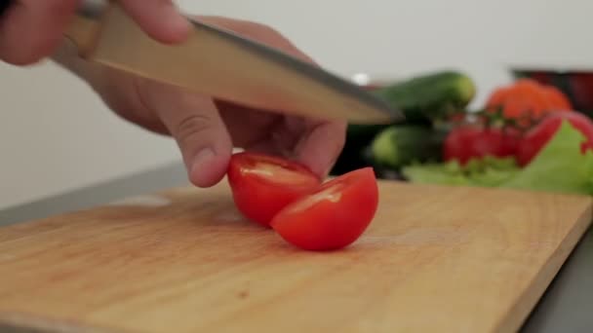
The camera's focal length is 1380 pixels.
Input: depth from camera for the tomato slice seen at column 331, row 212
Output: Approximately 67.9 cm.
